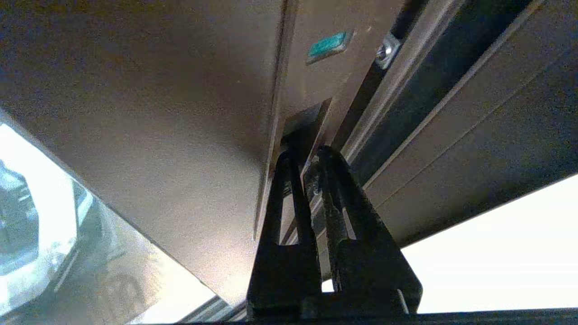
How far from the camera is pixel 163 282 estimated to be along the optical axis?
95.6cm

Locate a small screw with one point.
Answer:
(384, 51)
